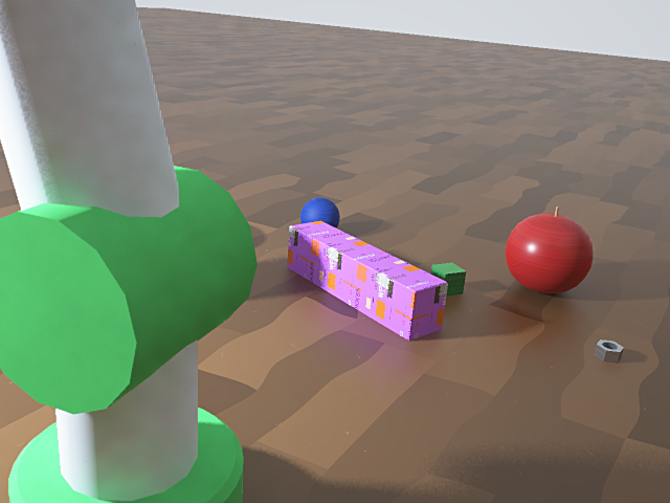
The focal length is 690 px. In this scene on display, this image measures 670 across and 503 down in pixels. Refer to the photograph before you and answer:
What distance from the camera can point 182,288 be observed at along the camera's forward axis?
0.29 meters

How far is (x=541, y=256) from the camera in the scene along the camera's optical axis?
64.9 centimetres

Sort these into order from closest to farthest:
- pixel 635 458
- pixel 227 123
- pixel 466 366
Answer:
pixel 635 458 → pixel 466 366 → pixel 227 123

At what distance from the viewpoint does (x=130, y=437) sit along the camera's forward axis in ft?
1.03

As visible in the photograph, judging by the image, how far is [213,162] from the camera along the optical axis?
108.5 cm

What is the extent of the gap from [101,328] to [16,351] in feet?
0.17

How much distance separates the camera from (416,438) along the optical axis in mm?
448

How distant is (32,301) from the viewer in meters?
0.28

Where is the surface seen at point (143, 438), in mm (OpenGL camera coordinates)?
(-88, -86, -318)

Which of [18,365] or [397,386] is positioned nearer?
[18,365]

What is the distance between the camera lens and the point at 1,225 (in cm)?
27.4

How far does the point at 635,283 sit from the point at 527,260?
0.16m

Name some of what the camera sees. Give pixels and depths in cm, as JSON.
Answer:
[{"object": "ball", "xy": [320, 212], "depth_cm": 77.0}, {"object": "box", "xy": [369, 279], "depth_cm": 60.1}, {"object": "cube", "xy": [450, 277], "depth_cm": 65.9}, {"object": "nut", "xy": [608, 351], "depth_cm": 56.1}]

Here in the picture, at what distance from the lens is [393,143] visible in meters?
1.33

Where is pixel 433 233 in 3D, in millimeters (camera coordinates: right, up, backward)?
(121, 22, -841)

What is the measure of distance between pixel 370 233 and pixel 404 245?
0.05 metres

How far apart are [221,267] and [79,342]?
0.07 meters

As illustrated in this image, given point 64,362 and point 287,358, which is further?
point 287,358
